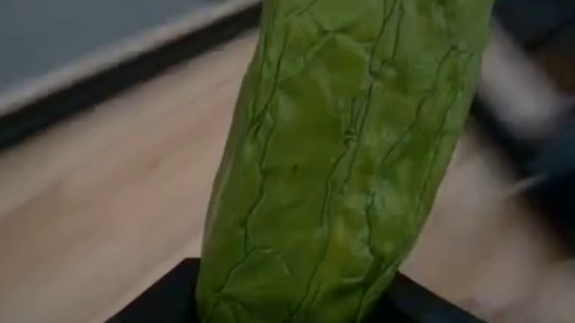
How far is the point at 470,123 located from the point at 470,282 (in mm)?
204

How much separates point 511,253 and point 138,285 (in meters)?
0.391

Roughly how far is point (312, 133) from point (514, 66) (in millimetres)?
684

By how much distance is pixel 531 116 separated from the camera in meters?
0.642

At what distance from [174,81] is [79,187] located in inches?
5.20

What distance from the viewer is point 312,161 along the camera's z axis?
7.8cm

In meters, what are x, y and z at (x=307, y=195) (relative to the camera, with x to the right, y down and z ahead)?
(0.003, 0.006, 0.078)

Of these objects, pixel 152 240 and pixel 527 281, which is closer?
pixel 152 240

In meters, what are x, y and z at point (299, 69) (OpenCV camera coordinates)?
(0.002, -0.014, 0.077)

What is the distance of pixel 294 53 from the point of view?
7.7 centimetres

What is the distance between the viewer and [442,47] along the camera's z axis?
0.080 m

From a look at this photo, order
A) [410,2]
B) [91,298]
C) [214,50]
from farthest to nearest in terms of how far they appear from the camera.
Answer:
[214,50] → [91,298] → [410,2]

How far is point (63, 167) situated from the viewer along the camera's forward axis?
1.065 ft

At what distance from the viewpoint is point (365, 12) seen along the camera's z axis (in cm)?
7.6

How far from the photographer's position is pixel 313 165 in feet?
0.256

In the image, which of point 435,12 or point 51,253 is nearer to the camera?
point 435,12

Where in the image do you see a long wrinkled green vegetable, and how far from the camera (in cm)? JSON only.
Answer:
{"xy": [353, 154], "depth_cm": 7.9}

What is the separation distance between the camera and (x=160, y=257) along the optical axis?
1.075 feet
